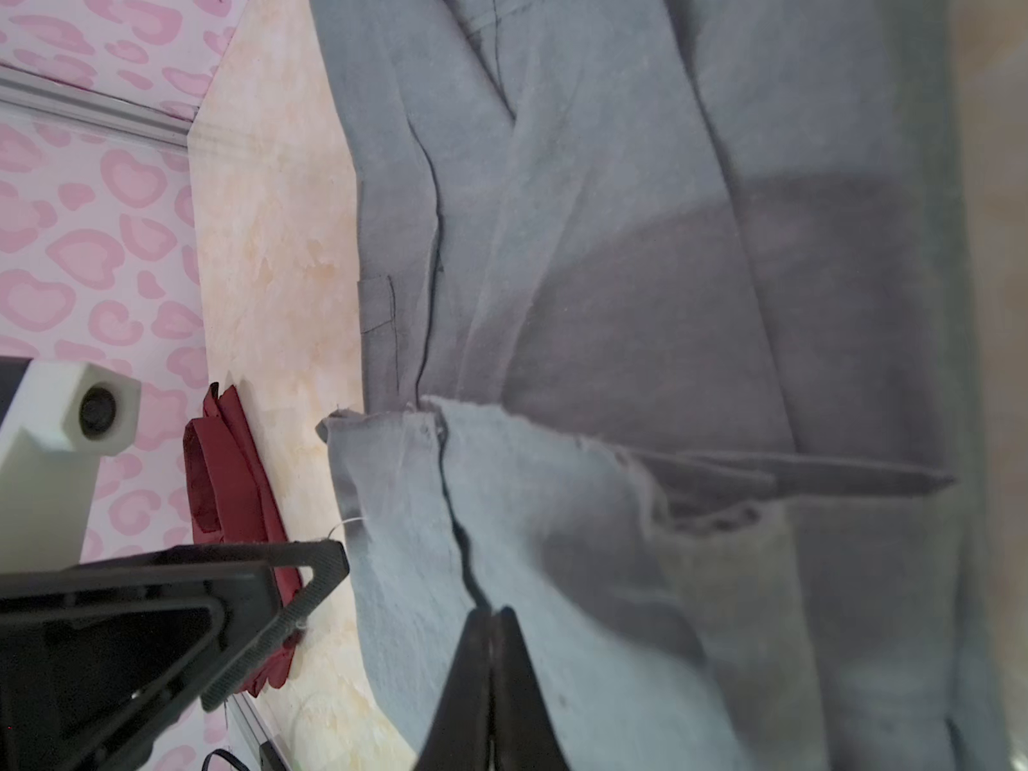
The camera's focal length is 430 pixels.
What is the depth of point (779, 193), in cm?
9.8
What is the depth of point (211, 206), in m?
0.521
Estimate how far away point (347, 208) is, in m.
0.279
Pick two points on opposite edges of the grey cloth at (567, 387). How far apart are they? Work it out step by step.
True span ≈ 22.9 cm
Edge pixels: (364, 395), (940, 373)
Span in pixels = √((940 − 364)² + (395 − 373)²) = 576 px
